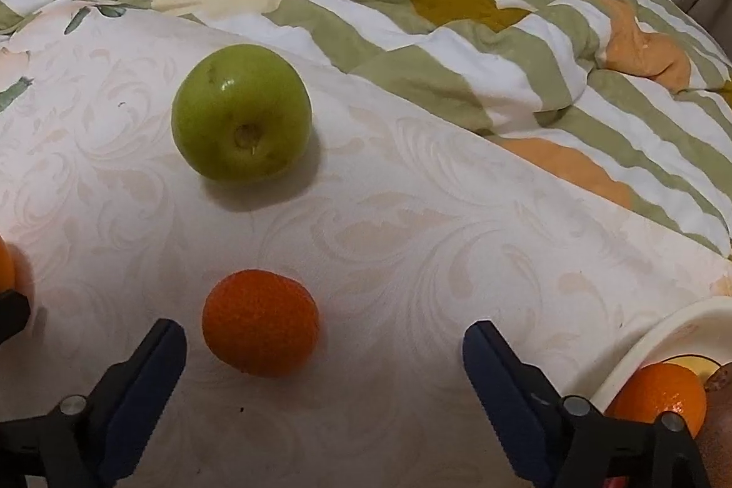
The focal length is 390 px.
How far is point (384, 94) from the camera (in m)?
0.187
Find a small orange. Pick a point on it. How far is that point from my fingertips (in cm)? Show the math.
Where the fingertips would meet: at (324, 329), depth ≈ 12.9 cm
Small orange: at (260, 319), depth ≈ 10.2 cm
Ahead = object depth - fingertip depth = 10.2 - 12.9 = -2.7 cm
Right of the fingertips ≈ -1.8 cm
Down from the fingertips ≈ -1.0 cm
Total distance = √(ahead² + right² + down²) = √((-2.7)² + (-1.8)² + (-1.0)²) = 3.4 cm
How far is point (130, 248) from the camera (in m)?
0.147
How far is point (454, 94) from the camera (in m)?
0.339
